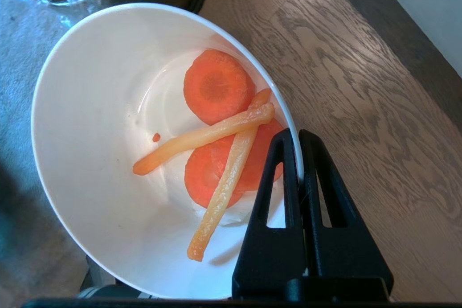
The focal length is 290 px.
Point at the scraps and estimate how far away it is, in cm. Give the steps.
Location: (216, 87)
Endpoints: (194, 60), (237, 113)
Apparent size = √((237 - 194)² + (113 - 60)²) = 68 px
True size ≈ 3.3 cm
Distance = focal length × true size / apparent size = 290 × 3.3 / 68 = 14.1 cm
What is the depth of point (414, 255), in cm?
81.8
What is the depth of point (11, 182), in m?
0.90
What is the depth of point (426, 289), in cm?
85.1
